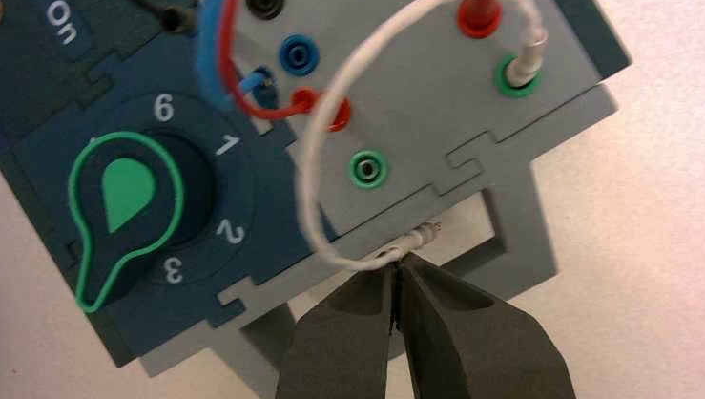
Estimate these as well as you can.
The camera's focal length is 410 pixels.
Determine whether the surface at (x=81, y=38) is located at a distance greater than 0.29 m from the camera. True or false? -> False.
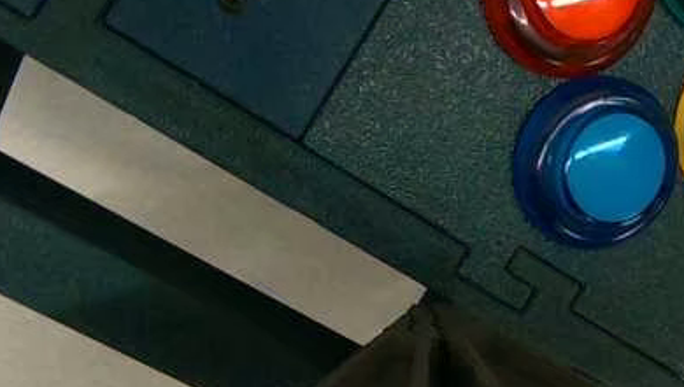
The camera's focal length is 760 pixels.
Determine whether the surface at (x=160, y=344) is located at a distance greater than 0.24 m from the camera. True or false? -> False.
